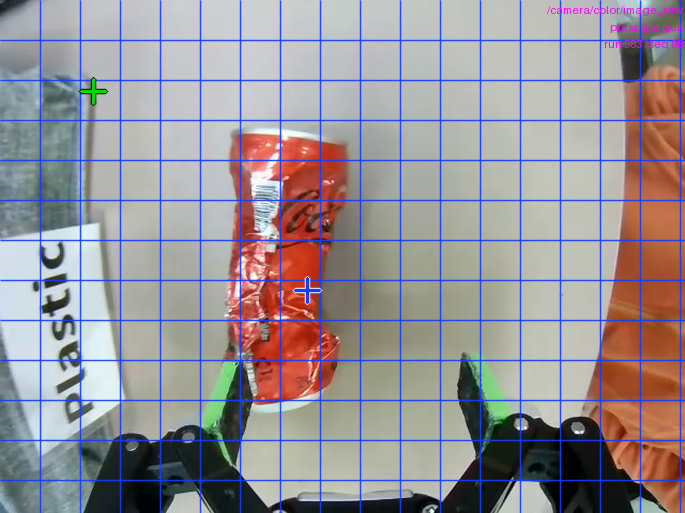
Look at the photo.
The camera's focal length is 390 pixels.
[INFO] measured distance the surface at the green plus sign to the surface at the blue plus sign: 16.5 cm
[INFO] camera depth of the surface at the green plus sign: 17.1 cm
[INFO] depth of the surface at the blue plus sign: 16.6 cm
